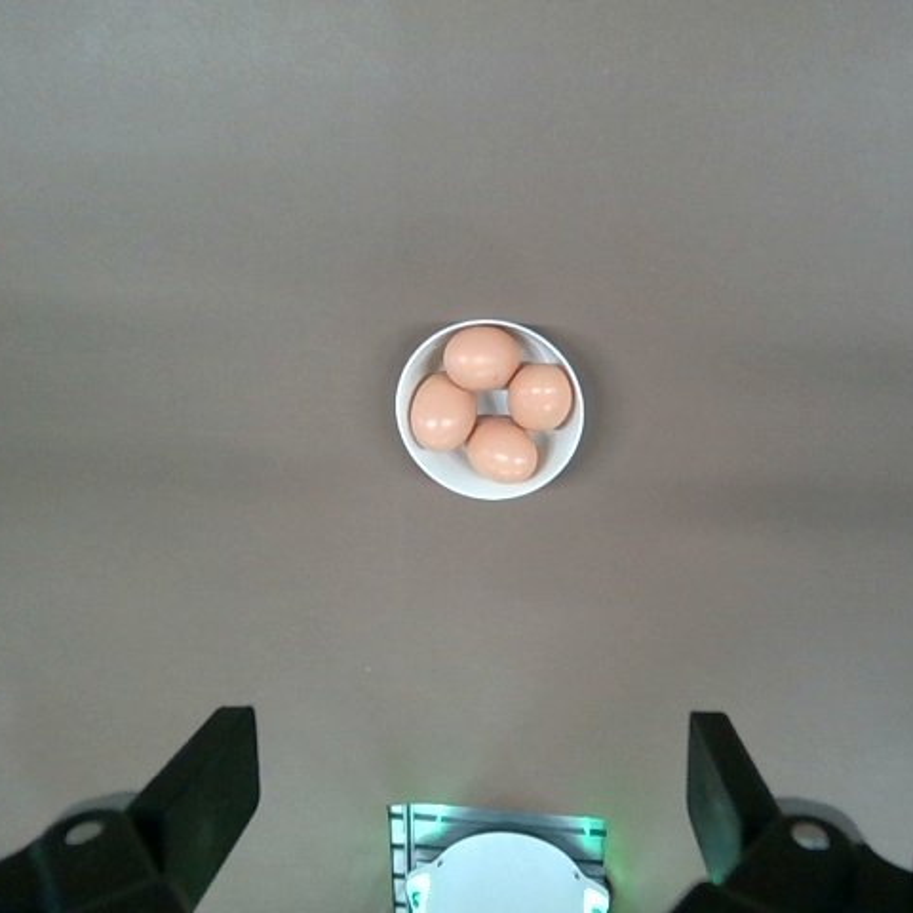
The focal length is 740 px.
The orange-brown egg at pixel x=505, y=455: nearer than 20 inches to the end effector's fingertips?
yes
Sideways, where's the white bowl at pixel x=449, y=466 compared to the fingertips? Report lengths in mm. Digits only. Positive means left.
37
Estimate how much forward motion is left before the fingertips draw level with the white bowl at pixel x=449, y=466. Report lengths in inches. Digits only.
12.8
